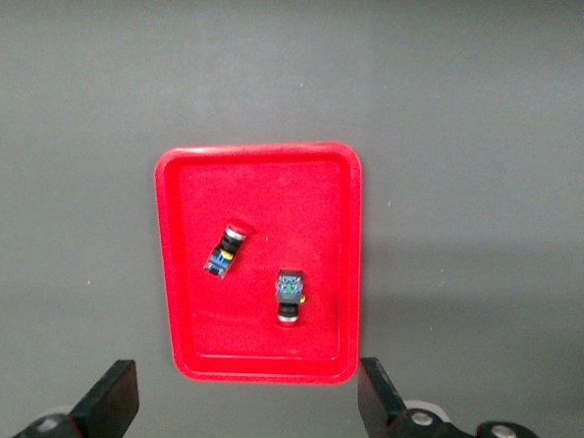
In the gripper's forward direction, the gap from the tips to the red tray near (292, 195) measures 35.5 centimeters.
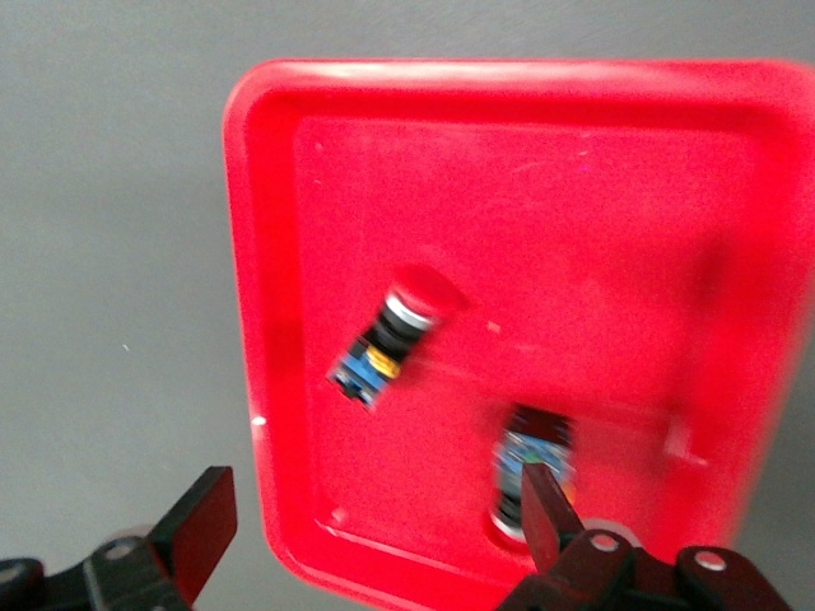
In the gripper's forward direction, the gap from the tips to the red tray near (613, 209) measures 7.1 centimeters.
